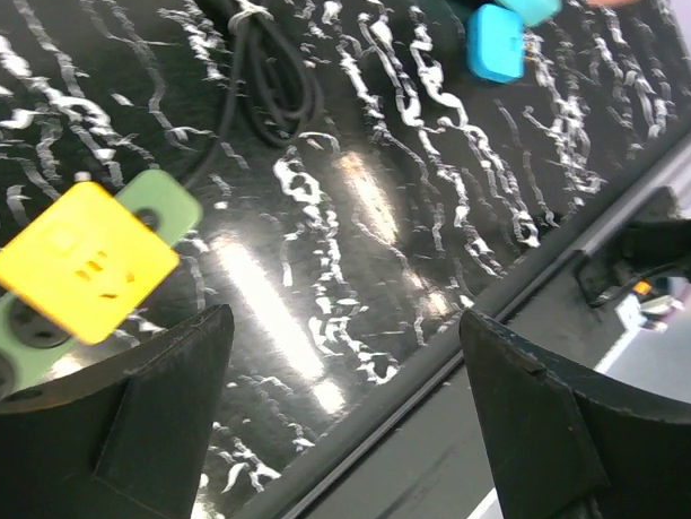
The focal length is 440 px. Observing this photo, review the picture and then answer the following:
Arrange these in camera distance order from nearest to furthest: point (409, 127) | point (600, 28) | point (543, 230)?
point (409, 127) → point (543, 230) → point (600, 28)

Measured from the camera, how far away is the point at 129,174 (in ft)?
0.99

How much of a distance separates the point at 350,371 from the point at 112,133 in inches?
9.83

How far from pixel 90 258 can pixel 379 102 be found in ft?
0.87

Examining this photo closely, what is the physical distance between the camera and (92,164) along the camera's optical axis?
293 millimetres

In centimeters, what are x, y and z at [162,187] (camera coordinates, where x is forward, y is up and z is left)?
(28.3, 4.6, 11.8)

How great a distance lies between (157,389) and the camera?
0.09 meters

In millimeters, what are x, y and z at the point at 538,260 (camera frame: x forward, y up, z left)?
(463, -1, -205)

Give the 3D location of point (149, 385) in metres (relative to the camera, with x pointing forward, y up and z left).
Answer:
(0.089, -0.025, 0.040)

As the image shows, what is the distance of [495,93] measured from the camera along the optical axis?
43.6 centimetres

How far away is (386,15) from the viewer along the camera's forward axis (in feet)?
1.27

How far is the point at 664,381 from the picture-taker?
0.53 metres

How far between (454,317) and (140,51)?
33.1 cm

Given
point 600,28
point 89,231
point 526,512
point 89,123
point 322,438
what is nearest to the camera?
point 526,512

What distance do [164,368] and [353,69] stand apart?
33.6 cm

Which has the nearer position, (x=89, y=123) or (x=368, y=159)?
(x=89, y=123)

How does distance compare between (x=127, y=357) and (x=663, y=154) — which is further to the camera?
(x=663, y=154)

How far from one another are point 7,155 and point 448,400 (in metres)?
0.38

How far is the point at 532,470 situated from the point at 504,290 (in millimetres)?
371

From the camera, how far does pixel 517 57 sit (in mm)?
427

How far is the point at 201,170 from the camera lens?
316 millimetres

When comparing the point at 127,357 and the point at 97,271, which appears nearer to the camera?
the point at 127,357

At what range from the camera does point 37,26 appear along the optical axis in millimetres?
284
